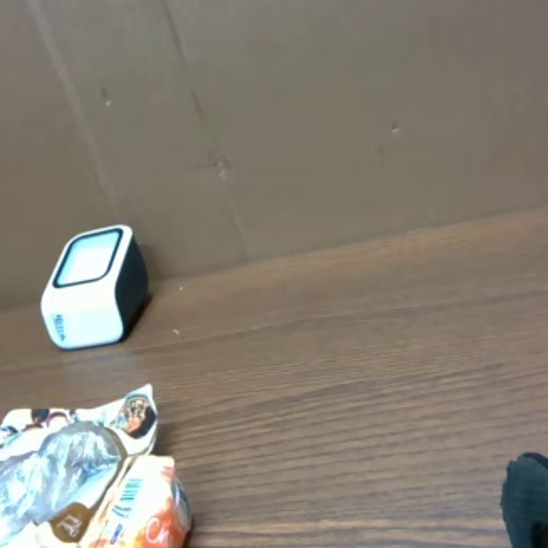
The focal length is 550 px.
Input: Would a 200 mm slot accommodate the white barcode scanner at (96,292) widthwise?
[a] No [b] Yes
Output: [b]
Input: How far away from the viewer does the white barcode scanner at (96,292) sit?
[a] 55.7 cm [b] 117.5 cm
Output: [a]
